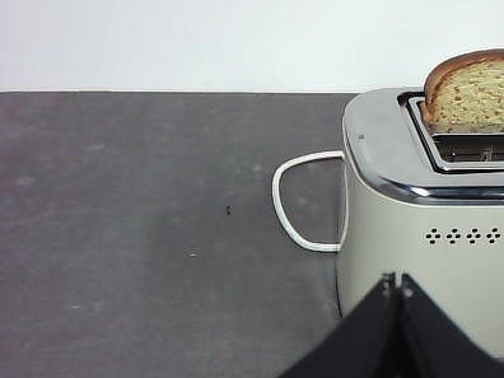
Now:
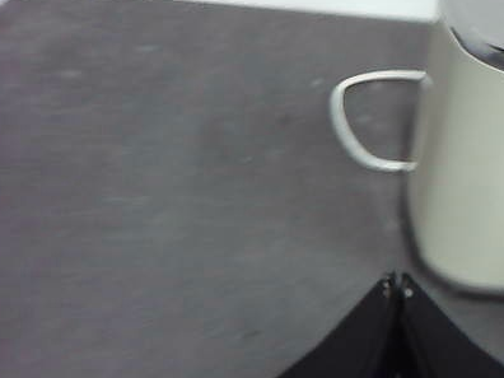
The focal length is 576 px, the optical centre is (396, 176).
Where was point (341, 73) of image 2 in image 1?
[280, 155]
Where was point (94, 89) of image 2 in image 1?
[48, 195]
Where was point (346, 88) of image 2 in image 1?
[284, 172]
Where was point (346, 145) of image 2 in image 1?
[285, 230]
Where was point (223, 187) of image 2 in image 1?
[173, 285]
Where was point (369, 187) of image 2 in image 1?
[306, 271]
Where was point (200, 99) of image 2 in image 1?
[148, 196]
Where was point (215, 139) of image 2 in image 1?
[164, 236]
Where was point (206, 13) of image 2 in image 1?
[151, 103]
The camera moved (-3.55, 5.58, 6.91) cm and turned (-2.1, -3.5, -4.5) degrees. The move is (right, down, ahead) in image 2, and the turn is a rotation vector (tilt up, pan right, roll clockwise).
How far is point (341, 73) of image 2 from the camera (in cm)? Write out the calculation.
In image 1: (280, 155)
Lens distortion: small
Without the rotation = (280, 155) rotated by (2.1, 3.5, 4.5) degrees = (319, 127)
Disparity in y = 127 − 73 = 54 px
Pixels from centre = 127 − 176 = -49 px
Depth = (focal length × move down − pixels from centre × move ahead) / disparity = (576 × 5.58 − (-49) × 6.91) / 54 = (3214.08 − (-338.59)) / 54 = 3552.67 / 54 = 65.8 cm
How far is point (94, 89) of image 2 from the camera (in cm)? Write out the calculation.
In image 1: (48, 195)
Lens distortion: small
Without the rotation = (48, 195) rotated by (2.1, 3.5, 4.5) degrees = (95, 149)
Disparity in y = 149 − 89 = 60 px
Pixels from centre = 149 − 176 = -27 px
Depth = (focal length × move down − pixels from centre × move ahead) / disparity = (576 × 5.58 − (-27) × 6.91) / 60 = (3214.08 − (-186.57)) / 60 = 3400.65 / 60 = 56.7 cm
